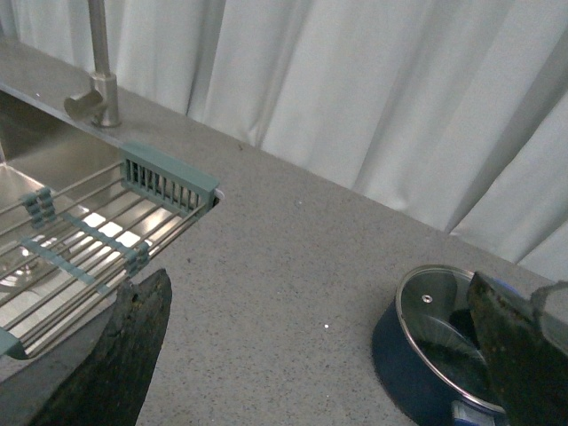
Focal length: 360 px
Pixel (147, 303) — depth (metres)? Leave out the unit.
0.083
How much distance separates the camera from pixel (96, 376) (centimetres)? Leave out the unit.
6.6
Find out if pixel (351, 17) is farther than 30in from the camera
no
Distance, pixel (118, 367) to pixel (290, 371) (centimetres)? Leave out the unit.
32.5
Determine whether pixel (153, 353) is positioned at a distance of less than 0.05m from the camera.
no
